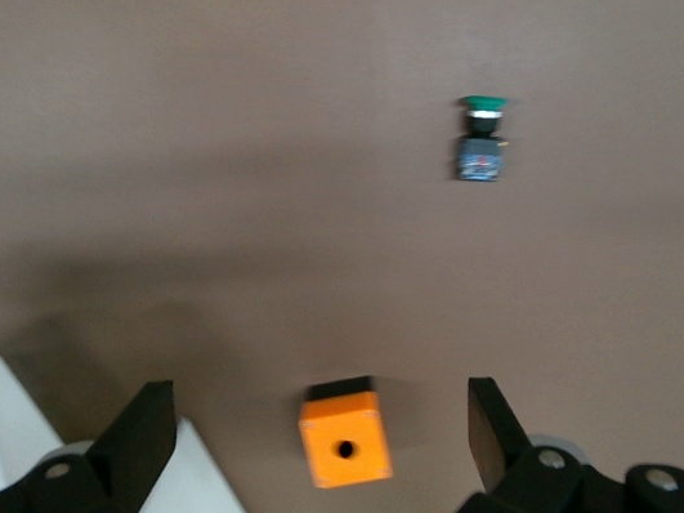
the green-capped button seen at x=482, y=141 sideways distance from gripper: right 13 cm
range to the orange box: 50 cm
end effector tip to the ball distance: not found
